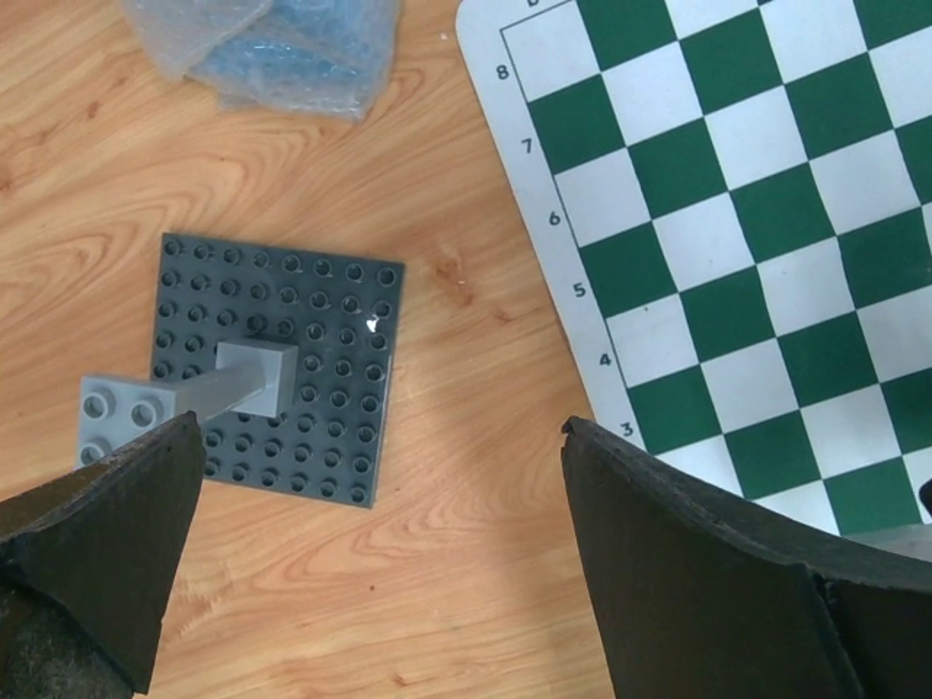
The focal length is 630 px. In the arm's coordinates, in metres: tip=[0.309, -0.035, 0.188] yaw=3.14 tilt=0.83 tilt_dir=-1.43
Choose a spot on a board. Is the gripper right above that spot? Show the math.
Board: at (743, 139)
Spot straight below the gripper: (437, 364)
Gap right in the image ≈ 0.142 m
Gap up in the image ≈ 0.109 m
Image right, in the arm's axes = (cos(yaw), sin(yaw)) = (cos(3.14), sin(3.14)) = (-1.000, 0.002)
Image up, in the arm's axes = (-sin(yaw), cos(yaw)) = (-0.002, -1.000)
Move = gap right * image right + gap up * image up = 0.142 * (-1.000, 0.002) + 0.109 * (-0.002, -1.000) = (-0.142, -0.109) m
Target = tip + move = (0.309, -0.035) + (-0.142, -0.109) = (0.167, -0.144) m
Distance to move = sqrt((-0.142)^2 + (-0.109)^2) = 0.179 m
Lined up (within 0.02 m)? 0.179 >= 0.02, so no
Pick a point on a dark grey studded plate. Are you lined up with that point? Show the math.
Dark grey studded plate: at (306, 299)
Spot straight below the gripper: (437, 364)
Gap right in the image ≈ -0.066 m
Gap up in the image ≈ 0.032 m
Image right, in the arm's axes = (cos(yaw), sin(yaw)) = (cos(3.14), sin(3.14)) = (-1.000, 0.002)
Image up, in the arm's axes = (-sin(yaw), cos(yaw)) = (-0.002, -1.000)
Move = gap right * image right + gap up * image up = -0.066 * (-1.000, 0.002) + 0.032 * (-0.002, -1.000) = (0.066, -0.032) m
Target = tip + move = (0.309, -0.035) + (0.066, -0.032) = (0.375, -0.067) m
Distance to move = sqrt(0.066^2 + (-0.032)^2) = 0.073 m
Lined up (within 0.02 m)? 0.073 >= 0.02, so no
